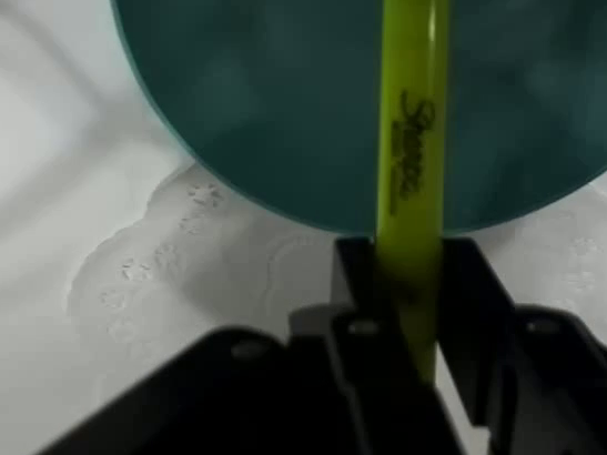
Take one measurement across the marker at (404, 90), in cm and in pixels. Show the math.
Physical size ≈ 1.2 cm
Opposite edges: (379, 89), (446, 92)
Size in the image = √((446 - 379)² + (92 - 89)²) = 67 px
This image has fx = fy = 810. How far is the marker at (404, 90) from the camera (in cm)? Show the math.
Depth = focal length × physical size / size in the image = 810 × 1.2 / 67 = 14.5 cm
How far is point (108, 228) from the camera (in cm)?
33.2
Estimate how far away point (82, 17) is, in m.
0.286
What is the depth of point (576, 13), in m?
0.289
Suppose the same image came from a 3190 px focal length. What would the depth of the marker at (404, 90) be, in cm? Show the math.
Depth = focal length × physical size / size in the image = 3190 × 1.2 / 67 = 57.1 cm
